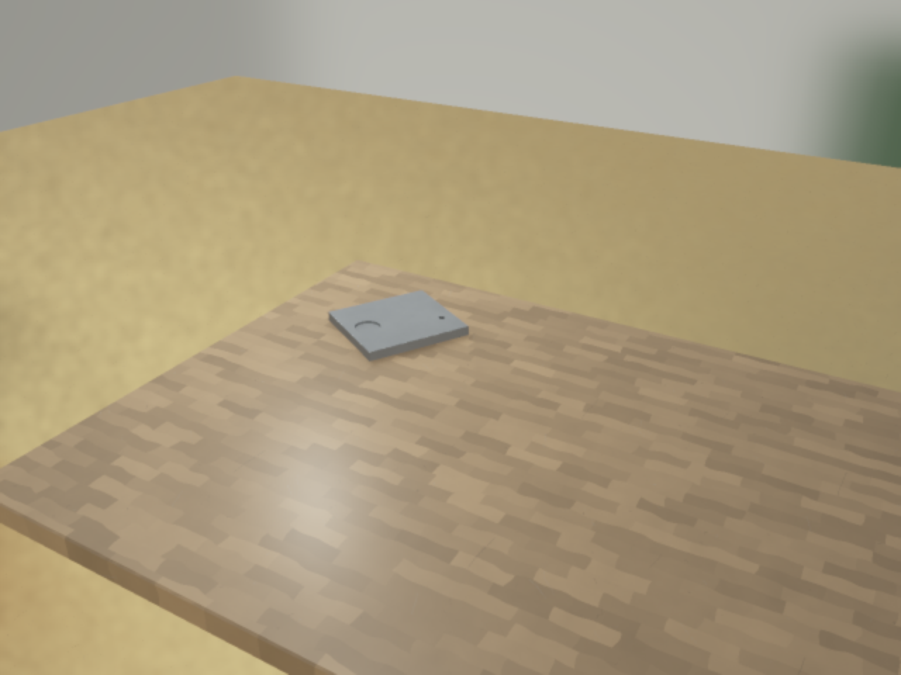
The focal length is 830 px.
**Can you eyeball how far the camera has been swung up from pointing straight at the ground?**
62 degrees

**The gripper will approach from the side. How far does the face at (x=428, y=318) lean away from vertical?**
90 degrees

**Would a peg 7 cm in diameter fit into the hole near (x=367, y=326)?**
nope

